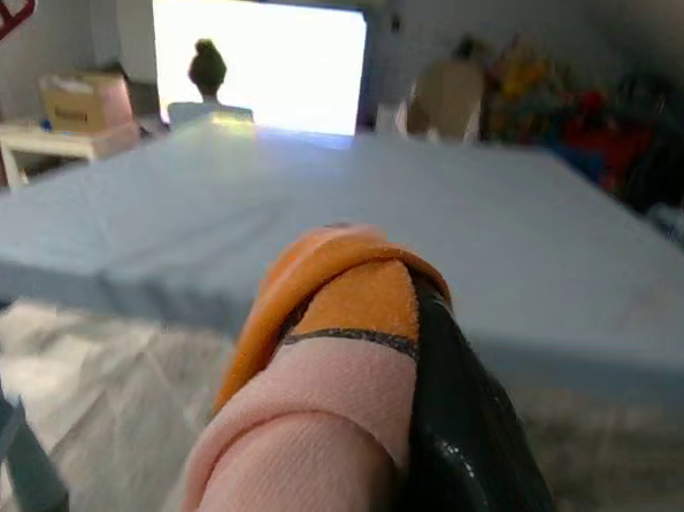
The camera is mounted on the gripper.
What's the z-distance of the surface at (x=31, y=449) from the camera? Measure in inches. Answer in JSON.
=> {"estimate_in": 32.0}
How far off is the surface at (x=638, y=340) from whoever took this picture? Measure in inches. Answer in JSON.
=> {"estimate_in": 13.0}
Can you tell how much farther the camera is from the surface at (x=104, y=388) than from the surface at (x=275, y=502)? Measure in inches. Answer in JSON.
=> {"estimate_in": 43.9}
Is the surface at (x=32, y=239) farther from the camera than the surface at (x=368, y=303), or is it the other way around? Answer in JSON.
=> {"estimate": "surface at (x=32, y=239)"}
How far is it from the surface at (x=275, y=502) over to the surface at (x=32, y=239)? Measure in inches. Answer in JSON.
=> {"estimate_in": 15.1}
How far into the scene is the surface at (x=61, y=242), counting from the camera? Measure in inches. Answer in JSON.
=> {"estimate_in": 14.1}
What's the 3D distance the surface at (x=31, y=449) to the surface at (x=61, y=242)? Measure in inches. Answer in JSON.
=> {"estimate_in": 26.4}
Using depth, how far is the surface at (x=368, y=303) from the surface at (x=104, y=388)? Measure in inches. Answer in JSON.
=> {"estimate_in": 51.6}
